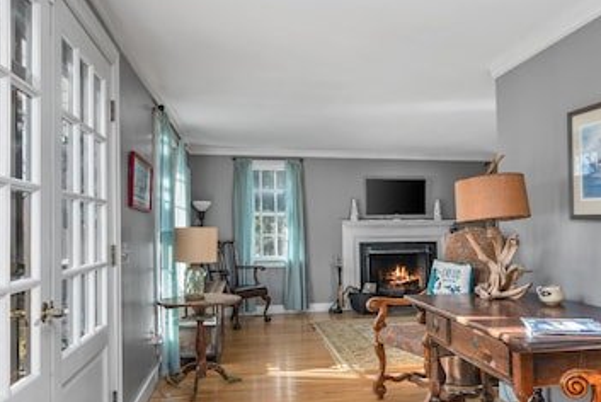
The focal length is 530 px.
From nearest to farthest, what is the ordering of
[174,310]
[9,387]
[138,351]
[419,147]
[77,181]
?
[9,387] → [77,181] → [138,351] → [174,310] → [419,147]

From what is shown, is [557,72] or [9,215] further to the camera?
[557,72]

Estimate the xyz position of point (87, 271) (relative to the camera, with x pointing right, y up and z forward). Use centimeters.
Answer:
(-94, -33, 250)

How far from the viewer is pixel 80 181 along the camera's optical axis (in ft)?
8.13

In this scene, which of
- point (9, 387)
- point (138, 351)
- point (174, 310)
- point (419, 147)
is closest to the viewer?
point (9, 387)

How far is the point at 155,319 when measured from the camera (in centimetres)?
420

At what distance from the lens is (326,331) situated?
6.04 metres

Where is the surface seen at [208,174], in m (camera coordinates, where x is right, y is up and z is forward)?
(-1.25, 0.35, 7.67)

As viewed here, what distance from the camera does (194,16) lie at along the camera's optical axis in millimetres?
3008

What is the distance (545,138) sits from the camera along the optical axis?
3.02 metres

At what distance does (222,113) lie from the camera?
17.6 feet

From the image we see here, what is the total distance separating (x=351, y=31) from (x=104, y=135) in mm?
1479

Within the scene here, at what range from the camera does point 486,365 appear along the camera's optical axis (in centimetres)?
205

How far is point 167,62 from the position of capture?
3795mm

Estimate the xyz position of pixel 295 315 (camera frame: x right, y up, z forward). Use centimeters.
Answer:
(-5, -160, 728)

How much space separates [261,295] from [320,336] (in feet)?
4.66

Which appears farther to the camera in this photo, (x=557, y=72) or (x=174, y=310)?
(x=174, y=310)

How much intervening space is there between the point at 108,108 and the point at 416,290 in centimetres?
570

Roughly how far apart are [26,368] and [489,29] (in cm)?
280

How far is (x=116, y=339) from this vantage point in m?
2.92

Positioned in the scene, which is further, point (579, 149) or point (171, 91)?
point (171, 91)

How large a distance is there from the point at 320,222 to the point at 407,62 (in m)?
4.31

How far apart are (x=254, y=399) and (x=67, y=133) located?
2.23 meters
